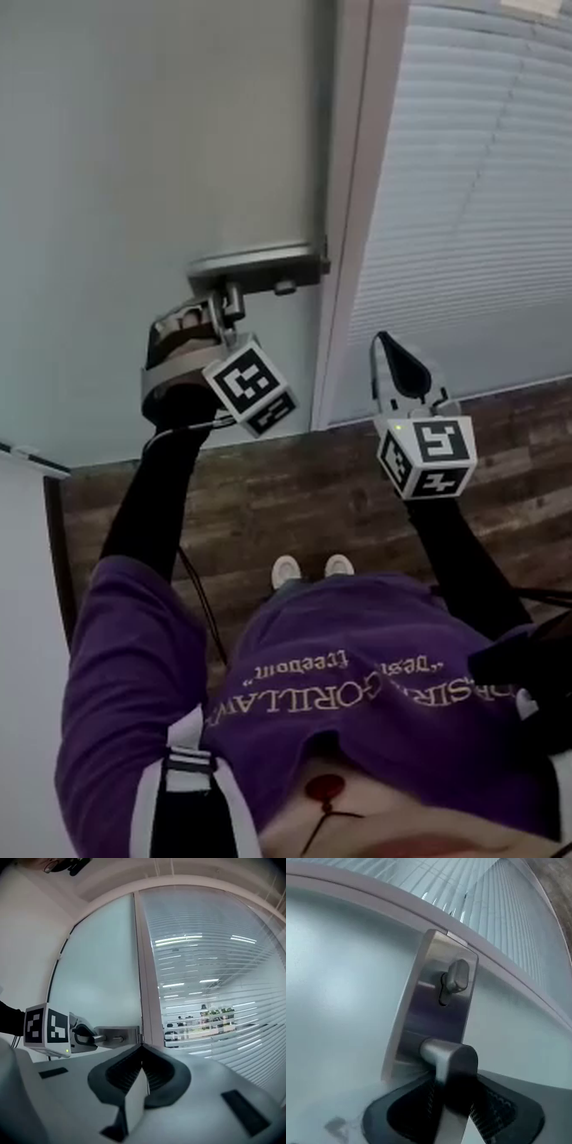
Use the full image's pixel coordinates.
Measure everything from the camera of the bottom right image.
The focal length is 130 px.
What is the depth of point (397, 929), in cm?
15.7
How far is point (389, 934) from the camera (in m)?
0.152
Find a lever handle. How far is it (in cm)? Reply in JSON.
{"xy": [447, 1056], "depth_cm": 8.3}
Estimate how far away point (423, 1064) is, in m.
0.106
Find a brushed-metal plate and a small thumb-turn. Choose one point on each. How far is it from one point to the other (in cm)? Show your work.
Brushed-metal plate: pixel (425, 1002), depth ≈ 11.2 cm
Small thumb-turn: pixel (458, 979), depth ≈ 10.8 cm
Difference across the image ≈ 3.4 cm
Depth difference = 11.2 - 10.8 = 0.4 cm
Straight-line distance = √(difference across the image² + depth difference²) = √(3.4² + 0.4²) = 3.4 cm
